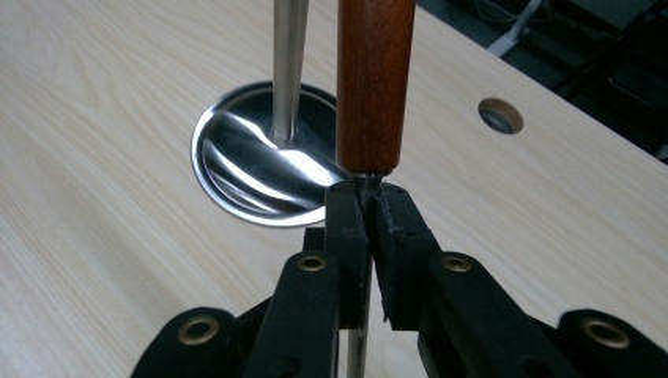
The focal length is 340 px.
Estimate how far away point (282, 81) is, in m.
0.223
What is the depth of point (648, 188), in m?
0.337
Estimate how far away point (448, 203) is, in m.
0.289
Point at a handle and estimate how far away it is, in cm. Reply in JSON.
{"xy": [374, 19], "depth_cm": 7.8}
